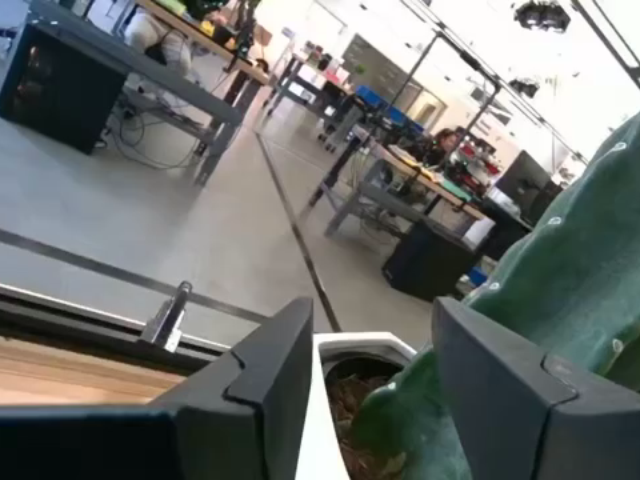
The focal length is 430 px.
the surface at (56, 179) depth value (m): 2.0
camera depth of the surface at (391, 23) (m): 3.9
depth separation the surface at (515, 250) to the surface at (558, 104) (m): 3.9
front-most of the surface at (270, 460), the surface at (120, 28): surface at (270, 460)
